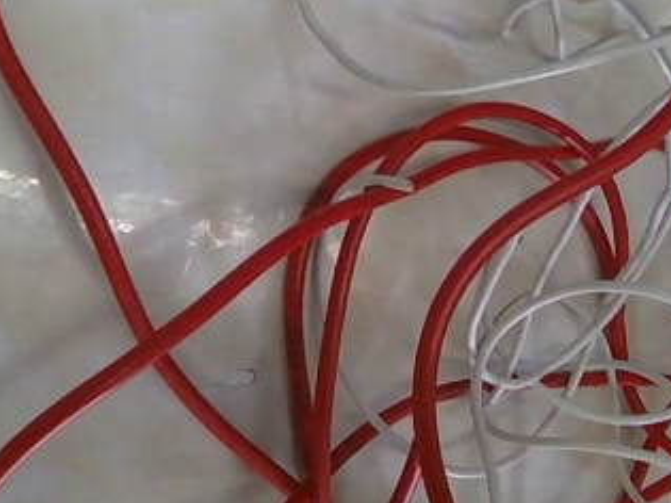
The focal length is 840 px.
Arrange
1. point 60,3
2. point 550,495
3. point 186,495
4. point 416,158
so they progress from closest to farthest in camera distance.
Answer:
point 60,3 → point 186,495 → point 416,158 → point 550,495

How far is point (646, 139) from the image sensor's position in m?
0.123

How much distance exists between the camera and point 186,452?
0.470 feet

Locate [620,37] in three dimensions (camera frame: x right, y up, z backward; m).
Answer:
(0.069, 0.051, -0.199)

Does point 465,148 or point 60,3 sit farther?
point 465,148

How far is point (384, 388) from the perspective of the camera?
16.7cm

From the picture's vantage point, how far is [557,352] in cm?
19.7

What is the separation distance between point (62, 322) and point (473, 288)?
0.087 meters

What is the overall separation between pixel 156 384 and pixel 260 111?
49 millimetres

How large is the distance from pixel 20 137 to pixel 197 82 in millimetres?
30

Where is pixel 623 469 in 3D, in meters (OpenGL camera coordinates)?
(0.070, -0.053, -0.213)

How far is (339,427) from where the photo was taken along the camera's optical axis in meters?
0.162

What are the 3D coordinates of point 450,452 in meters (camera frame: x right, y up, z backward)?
(0.024, -0.041, -0.180)

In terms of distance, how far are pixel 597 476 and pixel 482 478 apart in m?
0.040

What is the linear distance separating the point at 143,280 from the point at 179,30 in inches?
1.60

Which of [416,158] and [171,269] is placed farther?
[416,158]

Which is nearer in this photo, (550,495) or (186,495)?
(186,495)

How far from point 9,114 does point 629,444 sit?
168mm

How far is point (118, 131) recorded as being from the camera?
12.9cm

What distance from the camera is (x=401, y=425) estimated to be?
171 millimetres

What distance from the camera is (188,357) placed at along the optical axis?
0.464ft

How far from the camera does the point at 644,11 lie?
7.97 inches

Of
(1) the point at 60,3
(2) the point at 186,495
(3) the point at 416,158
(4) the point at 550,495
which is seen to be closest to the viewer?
(1) the point at 60,3
